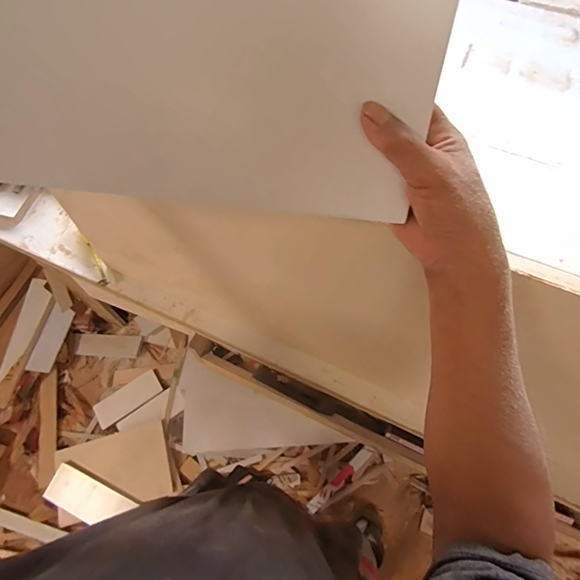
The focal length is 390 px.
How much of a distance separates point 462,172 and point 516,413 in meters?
0.162

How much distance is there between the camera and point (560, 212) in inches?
29.47

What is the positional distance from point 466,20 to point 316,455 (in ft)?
4.339

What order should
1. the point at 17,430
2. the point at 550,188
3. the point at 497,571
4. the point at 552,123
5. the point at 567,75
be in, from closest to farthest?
1. the point at 497,571
2. the point at 550,188
3. the point at 552,123
4. the point at 567,75
5. the point at 17,430

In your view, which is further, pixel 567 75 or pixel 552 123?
pixel 567 75

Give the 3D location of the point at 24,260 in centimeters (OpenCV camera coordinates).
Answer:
(-99.6, -11.0, 146.7)

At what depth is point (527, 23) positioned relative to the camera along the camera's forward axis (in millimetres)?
1048

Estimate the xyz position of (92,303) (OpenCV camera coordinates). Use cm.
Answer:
(-66.8, 4.6, 132.6)

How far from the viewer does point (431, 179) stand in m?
0.239

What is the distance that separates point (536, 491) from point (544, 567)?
4.5cm

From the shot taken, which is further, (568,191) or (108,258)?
(568,191)

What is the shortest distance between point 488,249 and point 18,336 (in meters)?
1.583

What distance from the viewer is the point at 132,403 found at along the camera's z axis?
51.70 inches

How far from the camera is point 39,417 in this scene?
128.2 centimetres

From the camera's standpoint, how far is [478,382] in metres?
0.266

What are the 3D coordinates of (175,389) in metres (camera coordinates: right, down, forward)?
(-0.385, 0.334, 1.317)

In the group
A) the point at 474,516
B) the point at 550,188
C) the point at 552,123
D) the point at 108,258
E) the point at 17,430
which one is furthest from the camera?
the point at 17,430

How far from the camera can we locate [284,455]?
1.248 m

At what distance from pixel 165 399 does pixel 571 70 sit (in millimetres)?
1469

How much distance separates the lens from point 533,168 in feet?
2.622

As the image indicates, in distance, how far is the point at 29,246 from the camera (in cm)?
72.1

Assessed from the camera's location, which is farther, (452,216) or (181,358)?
(181,358)

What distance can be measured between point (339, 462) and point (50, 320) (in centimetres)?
109.9
